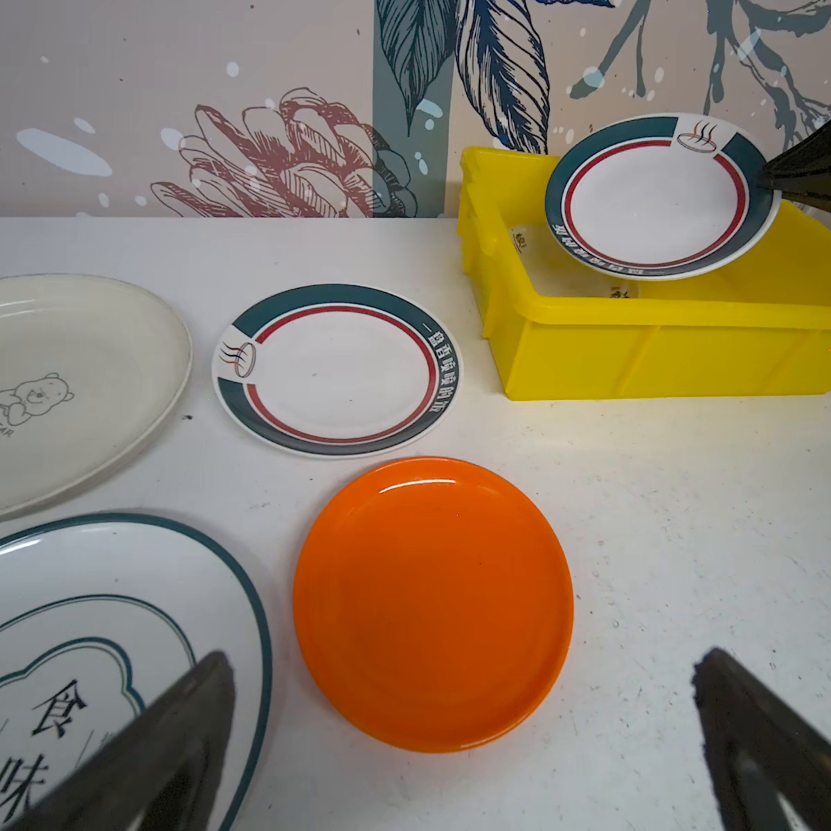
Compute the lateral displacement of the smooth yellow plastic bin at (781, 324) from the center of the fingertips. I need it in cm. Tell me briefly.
24.6 centimeters to the right or so.
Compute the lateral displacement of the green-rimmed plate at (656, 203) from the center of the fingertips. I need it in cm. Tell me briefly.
17.3 centimeters to the right or so.
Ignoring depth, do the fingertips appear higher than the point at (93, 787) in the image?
Yes.
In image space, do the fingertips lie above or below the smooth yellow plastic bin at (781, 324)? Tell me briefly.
In the picture, the fingertips are below the smooth yellow plastic bin at (781, 324).
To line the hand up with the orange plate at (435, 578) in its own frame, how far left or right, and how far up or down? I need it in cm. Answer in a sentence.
Shift 1.3 centimeters to the left and 11.7 centimeters down.
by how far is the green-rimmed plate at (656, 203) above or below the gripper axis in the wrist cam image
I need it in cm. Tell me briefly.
Target offset 5.2 centimeters up.
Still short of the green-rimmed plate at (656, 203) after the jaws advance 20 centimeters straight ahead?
Yes
